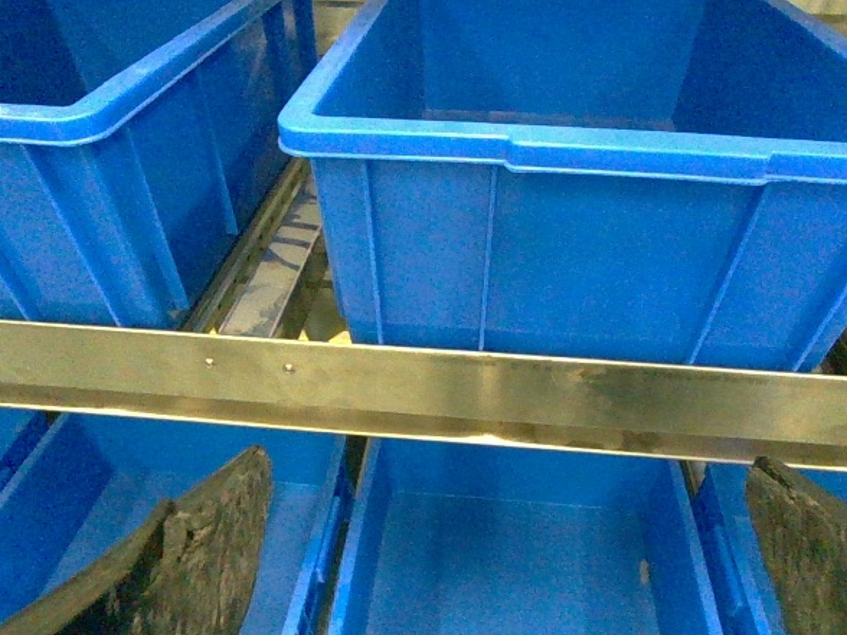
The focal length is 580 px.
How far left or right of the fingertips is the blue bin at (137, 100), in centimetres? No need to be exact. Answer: Best guess: 18 cm to the left.
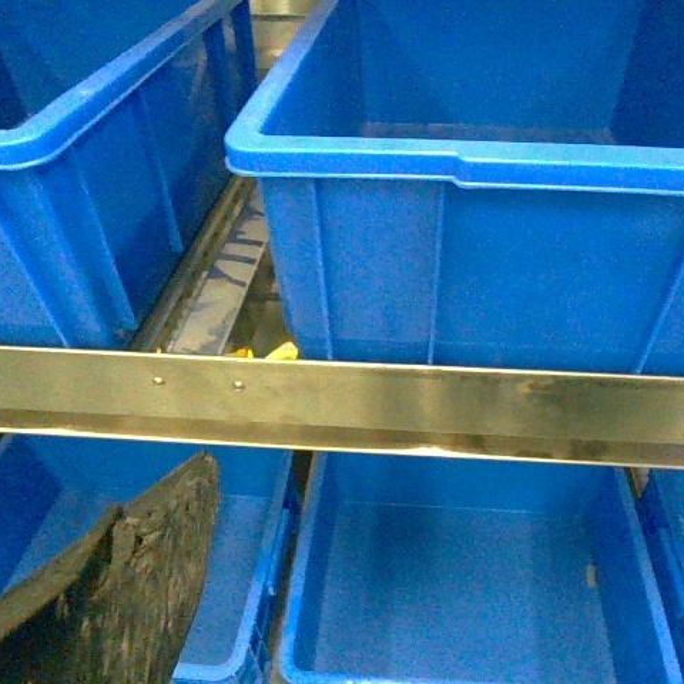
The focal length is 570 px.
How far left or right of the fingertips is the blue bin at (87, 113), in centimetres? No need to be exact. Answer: Best guess: 19 cm to the left.
